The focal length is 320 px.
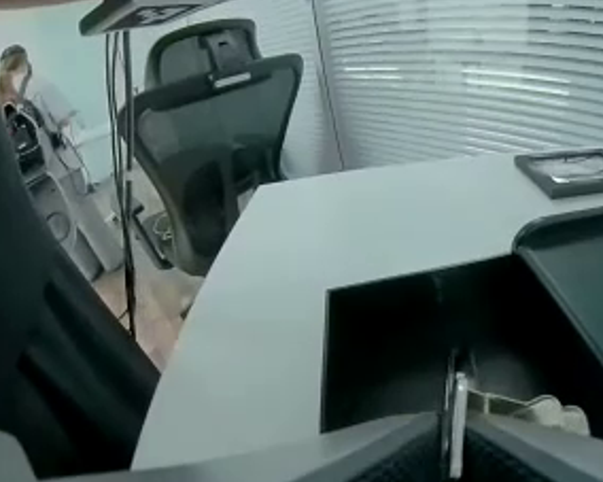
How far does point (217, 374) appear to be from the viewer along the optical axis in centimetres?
26.2

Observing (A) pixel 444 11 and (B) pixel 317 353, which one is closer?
(B) pixel 317 353

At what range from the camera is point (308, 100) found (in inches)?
48.87

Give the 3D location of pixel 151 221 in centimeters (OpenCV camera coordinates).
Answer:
(-58.0, -7.3, 132.3)

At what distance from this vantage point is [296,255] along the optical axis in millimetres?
355

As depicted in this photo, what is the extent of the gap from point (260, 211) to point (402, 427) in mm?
400

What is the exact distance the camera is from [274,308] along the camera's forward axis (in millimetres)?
299

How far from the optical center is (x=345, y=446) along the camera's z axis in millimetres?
76

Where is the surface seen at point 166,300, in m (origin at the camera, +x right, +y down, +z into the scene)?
(-0.659, 0.274, 1.647)

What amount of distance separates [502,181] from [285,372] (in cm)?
33.8

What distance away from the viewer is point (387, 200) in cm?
39.3

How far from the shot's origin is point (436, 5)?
2.158ft

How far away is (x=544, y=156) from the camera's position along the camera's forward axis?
14.28 inches

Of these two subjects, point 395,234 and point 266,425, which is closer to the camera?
point 266,425

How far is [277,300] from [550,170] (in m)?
0.37

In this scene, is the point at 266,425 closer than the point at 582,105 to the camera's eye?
Yes

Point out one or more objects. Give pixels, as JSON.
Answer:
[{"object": "open black container", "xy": [398, 328]}]

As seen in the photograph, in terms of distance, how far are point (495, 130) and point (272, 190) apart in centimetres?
58.2
